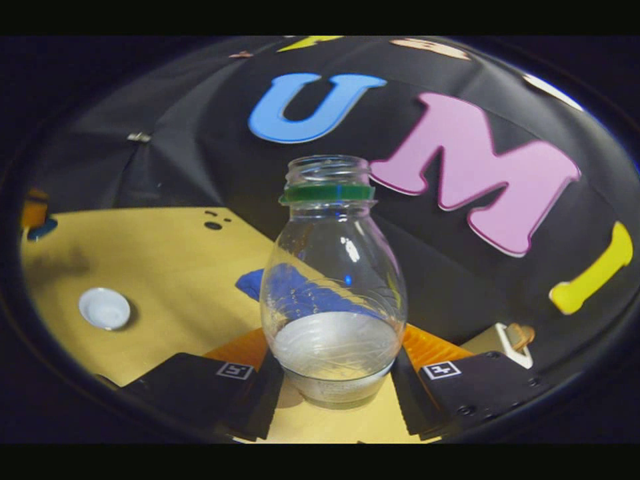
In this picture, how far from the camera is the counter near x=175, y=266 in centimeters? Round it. 37 centimetres.
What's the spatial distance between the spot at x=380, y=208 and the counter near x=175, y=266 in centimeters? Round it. 45 centimetres.
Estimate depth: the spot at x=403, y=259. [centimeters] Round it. 43 centimetres.
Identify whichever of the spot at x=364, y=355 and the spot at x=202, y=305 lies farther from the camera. The spot at x=202, y=305.
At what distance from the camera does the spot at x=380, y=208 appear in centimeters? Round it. 42 centimetres.
